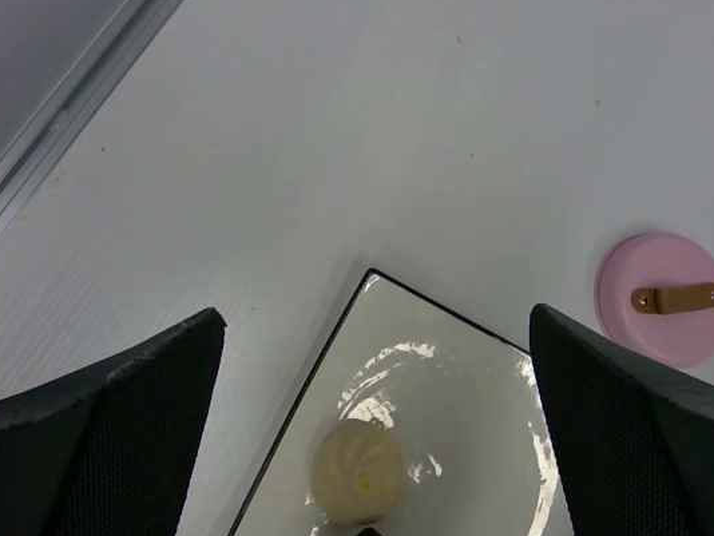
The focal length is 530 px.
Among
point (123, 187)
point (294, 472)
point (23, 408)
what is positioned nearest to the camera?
point (23, 408)

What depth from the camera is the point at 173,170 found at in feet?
1.204

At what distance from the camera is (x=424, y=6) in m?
0.420

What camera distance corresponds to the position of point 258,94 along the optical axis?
0.385 metres

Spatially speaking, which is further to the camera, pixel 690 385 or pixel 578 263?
pixel 578 263

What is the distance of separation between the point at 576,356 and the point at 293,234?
28.1 centimetres

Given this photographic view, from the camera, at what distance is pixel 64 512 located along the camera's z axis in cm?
7.7

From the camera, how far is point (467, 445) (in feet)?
1.185

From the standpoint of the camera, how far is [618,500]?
0.304 feet

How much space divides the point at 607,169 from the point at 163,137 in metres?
0.348

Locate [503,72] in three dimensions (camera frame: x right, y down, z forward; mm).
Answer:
(121, -161, 422)

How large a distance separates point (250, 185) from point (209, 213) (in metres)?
0.035

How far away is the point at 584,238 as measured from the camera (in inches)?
16.16

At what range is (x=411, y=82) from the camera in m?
0.408

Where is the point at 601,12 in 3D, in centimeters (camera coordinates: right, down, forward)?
(21.8, -22.8, 44.9)

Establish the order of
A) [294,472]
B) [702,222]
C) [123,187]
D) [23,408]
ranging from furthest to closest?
[702,222] → [123,187] → [294,472] → [23,408]

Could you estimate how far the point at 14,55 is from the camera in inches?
13.45

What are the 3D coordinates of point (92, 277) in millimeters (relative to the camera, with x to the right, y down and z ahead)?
(-172, 6, 348)

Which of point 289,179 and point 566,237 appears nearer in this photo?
point 289,179

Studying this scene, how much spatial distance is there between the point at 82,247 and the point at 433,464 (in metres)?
0.275

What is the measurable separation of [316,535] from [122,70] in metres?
0.344
